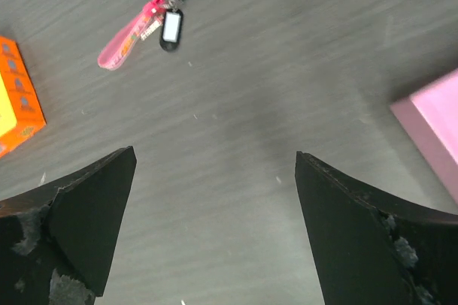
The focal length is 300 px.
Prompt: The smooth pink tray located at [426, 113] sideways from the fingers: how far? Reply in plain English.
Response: Approximately 132 mm right.

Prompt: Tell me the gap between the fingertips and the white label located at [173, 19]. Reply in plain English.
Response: Close to 219 mm.

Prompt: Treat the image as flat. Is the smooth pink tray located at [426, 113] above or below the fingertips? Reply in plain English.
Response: The smooth pink tray located at [426, 113] appears above the fingertips in the image.

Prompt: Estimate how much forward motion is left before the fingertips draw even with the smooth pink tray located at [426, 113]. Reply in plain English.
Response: That'd be 40 mm.

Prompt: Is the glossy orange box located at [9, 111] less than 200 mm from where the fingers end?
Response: no

